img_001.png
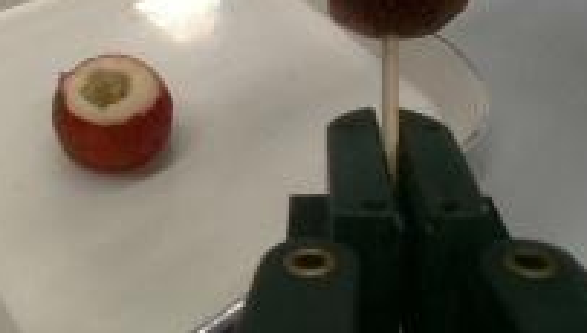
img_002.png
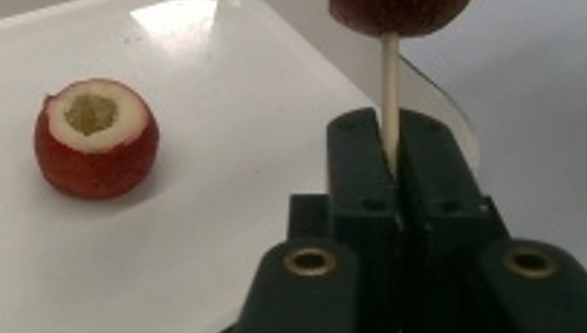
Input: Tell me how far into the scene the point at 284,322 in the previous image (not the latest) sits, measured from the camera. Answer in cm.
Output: Somewhere near 6.2 centimetres.
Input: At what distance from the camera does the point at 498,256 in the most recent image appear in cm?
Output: 7.1 centimetres.
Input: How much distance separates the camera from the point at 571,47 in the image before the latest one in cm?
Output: Its depth is about 23.2 centimetres.
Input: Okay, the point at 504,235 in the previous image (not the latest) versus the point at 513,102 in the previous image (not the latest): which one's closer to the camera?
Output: The point at 504,235 in the previous image (not the latest).
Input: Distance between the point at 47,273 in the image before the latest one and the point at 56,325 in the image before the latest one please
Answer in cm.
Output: Close to 1.4 centimetres.
